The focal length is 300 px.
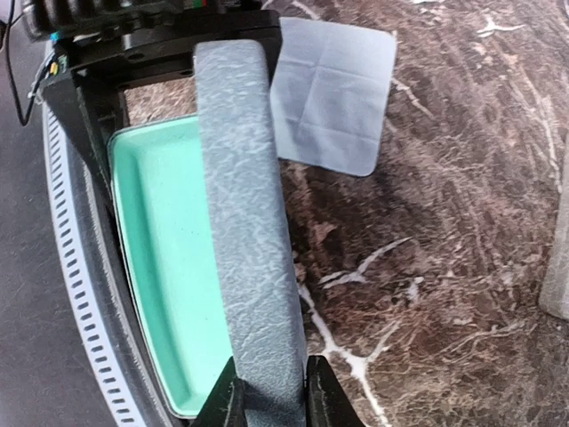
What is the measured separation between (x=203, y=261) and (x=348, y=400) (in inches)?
3.79

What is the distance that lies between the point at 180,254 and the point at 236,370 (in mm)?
77

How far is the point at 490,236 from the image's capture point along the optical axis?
190 mm

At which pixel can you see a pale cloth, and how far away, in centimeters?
(333, 93), 22.8 centimeters

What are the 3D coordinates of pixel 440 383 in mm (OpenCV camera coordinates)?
(124, 128, 183)

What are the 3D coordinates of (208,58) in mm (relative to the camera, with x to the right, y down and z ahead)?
(-17, -39, 68)

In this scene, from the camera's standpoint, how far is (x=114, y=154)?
126mm

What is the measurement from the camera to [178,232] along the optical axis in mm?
141

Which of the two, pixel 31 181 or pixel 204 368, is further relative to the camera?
pixel 31 181

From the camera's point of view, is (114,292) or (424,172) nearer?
(424,172)

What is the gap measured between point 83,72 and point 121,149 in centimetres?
4.2

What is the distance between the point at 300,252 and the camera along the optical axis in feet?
0.713

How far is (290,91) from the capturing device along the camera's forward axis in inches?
9.26

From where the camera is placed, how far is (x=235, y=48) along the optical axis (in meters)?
0.068

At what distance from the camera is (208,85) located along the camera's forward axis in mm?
68

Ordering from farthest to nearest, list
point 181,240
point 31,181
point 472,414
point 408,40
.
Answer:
1. point 31,181
2. point 408,40
3. point 472,414
4. point 181,240

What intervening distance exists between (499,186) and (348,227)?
0.417 ft

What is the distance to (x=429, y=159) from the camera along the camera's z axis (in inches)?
8.15
